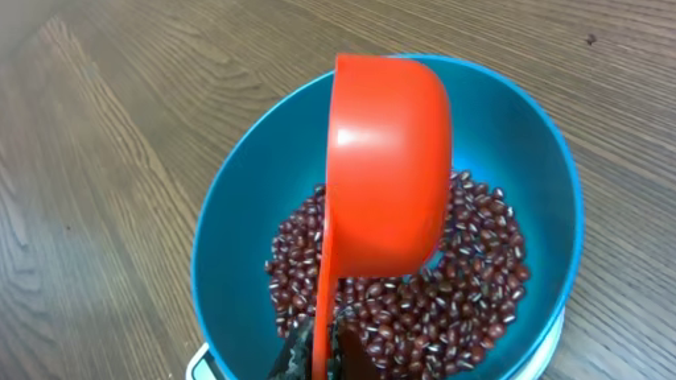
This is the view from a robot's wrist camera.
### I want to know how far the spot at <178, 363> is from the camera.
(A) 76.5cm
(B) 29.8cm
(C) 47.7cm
B

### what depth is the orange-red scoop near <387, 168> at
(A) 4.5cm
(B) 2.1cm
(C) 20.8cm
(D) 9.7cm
D

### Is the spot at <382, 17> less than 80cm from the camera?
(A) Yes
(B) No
A

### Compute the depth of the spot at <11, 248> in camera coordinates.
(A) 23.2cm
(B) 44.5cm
B

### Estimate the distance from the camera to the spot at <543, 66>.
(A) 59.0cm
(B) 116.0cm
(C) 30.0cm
C

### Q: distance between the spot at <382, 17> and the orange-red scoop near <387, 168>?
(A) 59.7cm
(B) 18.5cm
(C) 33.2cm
C

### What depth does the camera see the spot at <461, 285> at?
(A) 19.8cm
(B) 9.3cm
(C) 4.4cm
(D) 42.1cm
A

